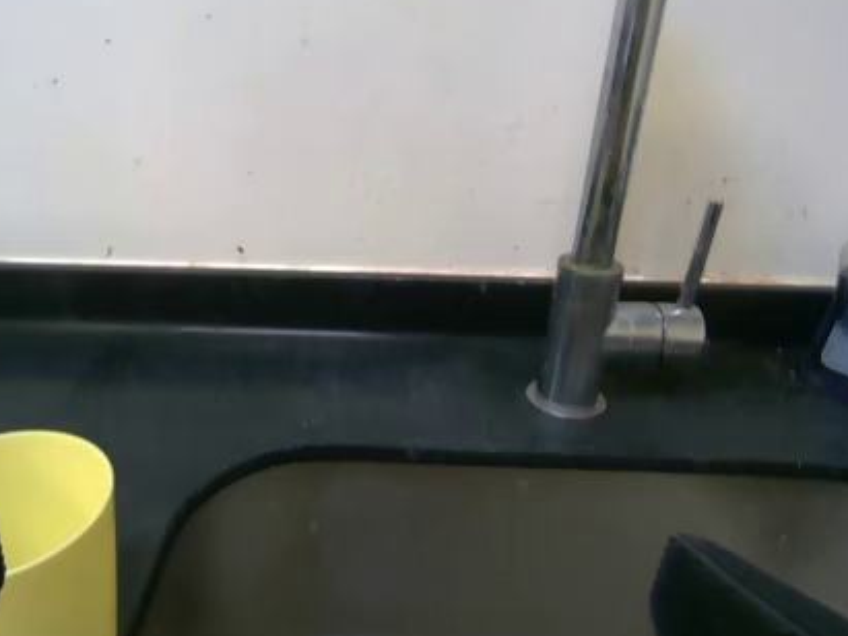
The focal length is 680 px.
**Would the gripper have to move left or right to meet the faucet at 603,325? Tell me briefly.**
right

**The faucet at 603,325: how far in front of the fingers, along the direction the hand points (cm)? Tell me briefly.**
The faucet at 603,325: 27.3 cm.

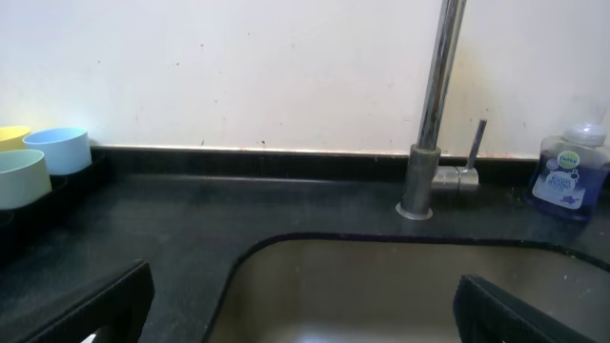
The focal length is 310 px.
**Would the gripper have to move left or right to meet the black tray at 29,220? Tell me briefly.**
left

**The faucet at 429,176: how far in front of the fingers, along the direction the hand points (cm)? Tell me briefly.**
The faucet at 429,176: 27.2 cm.

